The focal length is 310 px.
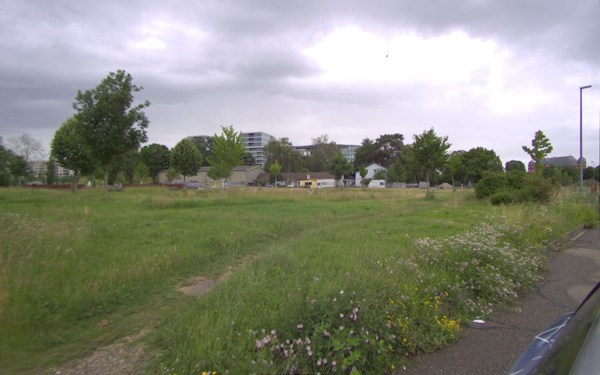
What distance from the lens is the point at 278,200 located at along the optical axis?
20028 millimetres

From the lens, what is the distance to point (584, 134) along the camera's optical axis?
22.1 metres

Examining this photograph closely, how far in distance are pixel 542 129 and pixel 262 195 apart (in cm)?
2264

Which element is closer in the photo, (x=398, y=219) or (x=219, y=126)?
(x=398, y=219)

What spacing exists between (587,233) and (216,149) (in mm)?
27577

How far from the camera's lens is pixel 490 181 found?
847 inches

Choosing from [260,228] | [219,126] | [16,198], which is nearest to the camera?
[260,228]

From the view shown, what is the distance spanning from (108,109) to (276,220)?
17.1m

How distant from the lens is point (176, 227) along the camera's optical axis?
9.24m

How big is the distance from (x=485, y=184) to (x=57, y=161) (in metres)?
39.7

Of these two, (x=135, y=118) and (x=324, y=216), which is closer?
(x=324, y=216)

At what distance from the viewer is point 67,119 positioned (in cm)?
3160

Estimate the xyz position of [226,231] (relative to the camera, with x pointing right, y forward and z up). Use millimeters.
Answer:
(-1795, 7979, -1186)

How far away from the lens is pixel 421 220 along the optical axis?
1021cm

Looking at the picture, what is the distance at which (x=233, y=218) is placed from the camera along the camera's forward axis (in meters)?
10.4

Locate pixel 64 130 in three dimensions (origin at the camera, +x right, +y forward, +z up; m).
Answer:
(-23.12, 30.97, 5.13)

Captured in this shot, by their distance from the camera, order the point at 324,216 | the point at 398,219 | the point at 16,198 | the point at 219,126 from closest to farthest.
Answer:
1. the point at 398,219
2. the point at 324,216
3. the point at 16,198
4. the point at 219,126

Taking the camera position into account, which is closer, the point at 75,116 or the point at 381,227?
the point at 381,227

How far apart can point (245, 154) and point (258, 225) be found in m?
23.0

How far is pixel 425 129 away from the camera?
23330mm

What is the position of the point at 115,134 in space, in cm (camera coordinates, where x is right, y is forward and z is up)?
(-1246, 2138, 328)

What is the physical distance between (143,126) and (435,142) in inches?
869

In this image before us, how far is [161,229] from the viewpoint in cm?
853
